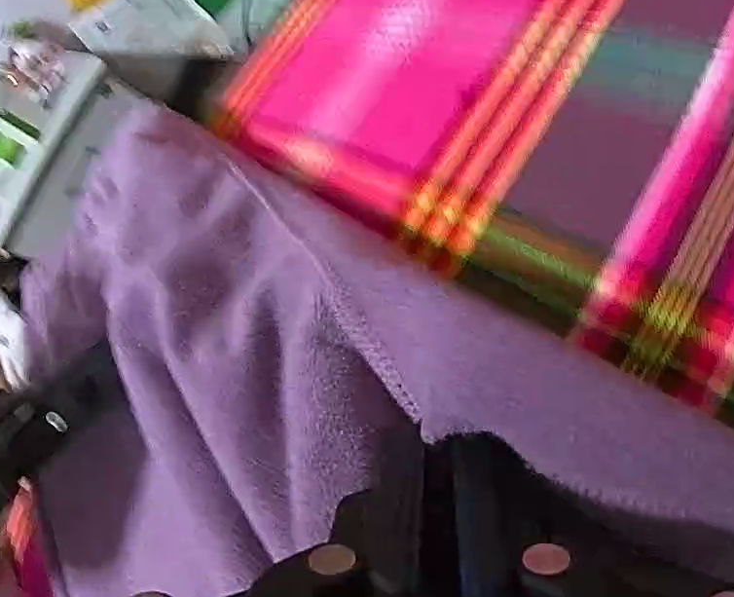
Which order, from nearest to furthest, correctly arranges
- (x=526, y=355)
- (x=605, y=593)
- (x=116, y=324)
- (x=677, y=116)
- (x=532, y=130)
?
(x=605, y=593) < (x=526, y=355) < (x=677, y=116) < (x=532, y=130) < (x=116, y=324)

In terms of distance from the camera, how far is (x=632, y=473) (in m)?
0.09

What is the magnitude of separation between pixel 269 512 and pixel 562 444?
0.08 m

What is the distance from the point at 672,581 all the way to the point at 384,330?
0.272 feet

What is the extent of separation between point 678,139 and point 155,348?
16.7cm

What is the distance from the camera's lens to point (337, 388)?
137 millimetres

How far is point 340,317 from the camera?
0.14 metres

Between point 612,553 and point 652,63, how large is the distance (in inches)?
5.11

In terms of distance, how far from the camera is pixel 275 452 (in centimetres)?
14.6

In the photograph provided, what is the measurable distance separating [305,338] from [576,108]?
0.10 m

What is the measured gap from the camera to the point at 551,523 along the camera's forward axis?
84 mm

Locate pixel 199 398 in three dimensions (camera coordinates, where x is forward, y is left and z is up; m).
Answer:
(0.162, 0.047, -0.028)

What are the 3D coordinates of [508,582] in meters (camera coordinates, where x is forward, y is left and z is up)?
(0.073, -0.018, -0.039)

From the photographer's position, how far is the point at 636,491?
0.09 metres

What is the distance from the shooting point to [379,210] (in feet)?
0.61

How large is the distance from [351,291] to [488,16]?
0.377 ft

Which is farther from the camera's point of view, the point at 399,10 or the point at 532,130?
the point at 399,10

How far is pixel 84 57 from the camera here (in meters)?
1.07

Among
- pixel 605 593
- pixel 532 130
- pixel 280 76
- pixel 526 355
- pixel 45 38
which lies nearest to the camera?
pixel 605 593

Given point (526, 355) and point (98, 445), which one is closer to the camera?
point (526, 355)

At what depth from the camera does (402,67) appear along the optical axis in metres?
0.20

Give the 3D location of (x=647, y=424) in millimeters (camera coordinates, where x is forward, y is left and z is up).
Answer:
(87, -44, -21)

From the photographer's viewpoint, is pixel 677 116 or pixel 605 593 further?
pixel 677 116
